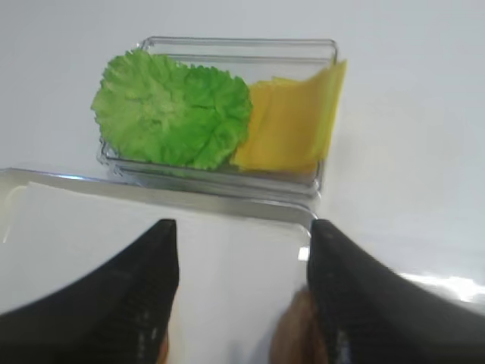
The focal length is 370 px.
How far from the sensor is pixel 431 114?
0.344 metres

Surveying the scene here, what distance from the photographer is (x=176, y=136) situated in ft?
1.129

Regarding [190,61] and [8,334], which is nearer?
[8,334]

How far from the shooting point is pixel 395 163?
1.091 feet

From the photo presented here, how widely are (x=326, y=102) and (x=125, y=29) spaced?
330 mm

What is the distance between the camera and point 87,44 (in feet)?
1.624

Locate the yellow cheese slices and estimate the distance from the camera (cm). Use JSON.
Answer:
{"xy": [291, 121], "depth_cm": 32.2}

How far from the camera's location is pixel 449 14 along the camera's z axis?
38.3cm

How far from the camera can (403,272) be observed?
294mm

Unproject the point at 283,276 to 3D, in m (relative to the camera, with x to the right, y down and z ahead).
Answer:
(0.033, 0.089, 0.313)

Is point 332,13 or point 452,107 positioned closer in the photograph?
point 452,107

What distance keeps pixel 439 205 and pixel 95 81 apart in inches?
15.94

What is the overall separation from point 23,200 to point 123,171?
15.4 centimetres

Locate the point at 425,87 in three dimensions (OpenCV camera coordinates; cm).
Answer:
(17.2, -8.0, 35.7)

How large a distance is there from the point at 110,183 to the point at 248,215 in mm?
142

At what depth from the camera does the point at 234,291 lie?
31.8 centimetres

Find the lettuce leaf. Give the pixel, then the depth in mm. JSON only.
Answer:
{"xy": [173, 108], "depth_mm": 359}

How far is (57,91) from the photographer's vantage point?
0.470 metres

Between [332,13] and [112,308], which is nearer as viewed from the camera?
[112,308]
